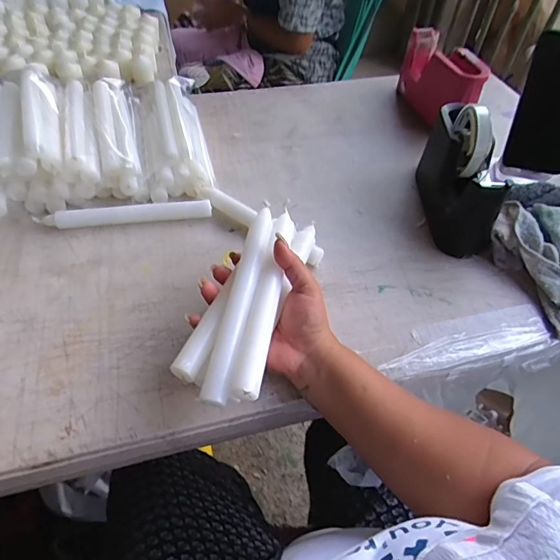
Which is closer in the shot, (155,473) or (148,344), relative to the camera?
(148,344)

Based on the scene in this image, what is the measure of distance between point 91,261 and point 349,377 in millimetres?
324

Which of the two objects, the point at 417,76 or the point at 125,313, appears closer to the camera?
the point at 125,313

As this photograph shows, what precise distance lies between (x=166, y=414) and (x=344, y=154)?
460 millimetres

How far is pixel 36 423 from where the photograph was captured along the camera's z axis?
0.370m

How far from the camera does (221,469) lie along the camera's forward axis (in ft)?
1.857

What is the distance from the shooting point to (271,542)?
1.548ft

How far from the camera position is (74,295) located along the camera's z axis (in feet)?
1.500

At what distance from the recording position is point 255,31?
1.178 m

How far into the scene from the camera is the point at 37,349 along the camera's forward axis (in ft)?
1.355

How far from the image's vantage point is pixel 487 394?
2.382ft

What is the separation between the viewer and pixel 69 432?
0.367 meters

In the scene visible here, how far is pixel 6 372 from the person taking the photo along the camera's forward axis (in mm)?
398

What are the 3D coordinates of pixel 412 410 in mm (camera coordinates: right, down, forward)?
(110, 108, 350)

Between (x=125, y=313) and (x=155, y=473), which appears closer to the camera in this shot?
(x=125, y=313)

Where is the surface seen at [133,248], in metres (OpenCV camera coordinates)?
(-0.175, -0.038, 0.505)

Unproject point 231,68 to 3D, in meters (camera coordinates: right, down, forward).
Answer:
(-0.132, -0.573, 1.147)

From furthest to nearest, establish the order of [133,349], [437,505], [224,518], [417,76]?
[417,76] > [224,518] > [133,349] > [437,505]

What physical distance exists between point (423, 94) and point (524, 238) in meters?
0.328

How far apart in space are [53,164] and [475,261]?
0.517 m

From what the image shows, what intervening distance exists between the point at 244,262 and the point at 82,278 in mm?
203

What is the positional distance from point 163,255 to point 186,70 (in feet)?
2.672

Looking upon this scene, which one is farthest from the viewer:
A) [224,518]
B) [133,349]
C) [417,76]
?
[417,76]
